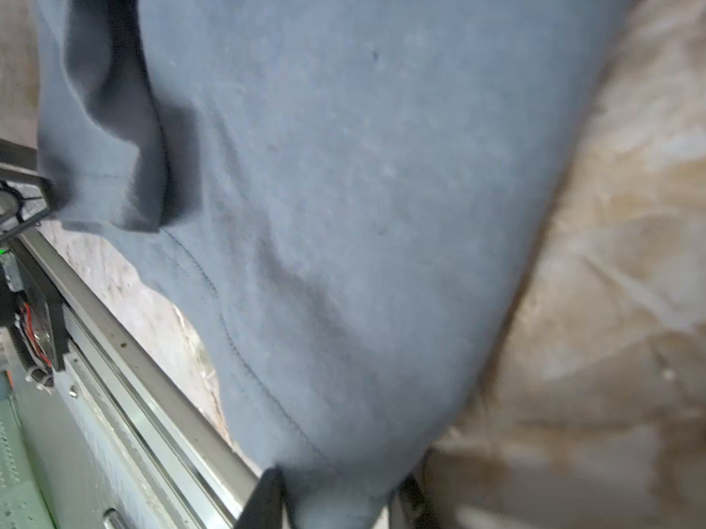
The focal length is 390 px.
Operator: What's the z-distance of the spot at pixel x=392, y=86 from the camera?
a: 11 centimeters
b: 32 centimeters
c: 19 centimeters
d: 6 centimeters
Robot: d: 6 centimeters
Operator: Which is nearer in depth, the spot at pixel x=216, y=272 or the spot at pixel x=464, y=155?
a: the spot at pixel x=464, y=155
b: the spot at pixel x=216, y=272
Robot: a: the spot at pixel x=464, y=155
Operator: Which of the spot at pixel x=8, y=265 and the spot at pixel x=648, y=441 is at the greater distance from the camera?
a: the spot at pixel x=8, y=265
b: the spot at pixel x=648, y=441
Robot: a: the spot at pixel x=8, y=265
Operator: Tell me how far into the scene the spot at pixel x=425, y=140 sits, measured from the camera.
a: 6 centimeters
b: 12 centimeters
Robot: a: 6 centimeters
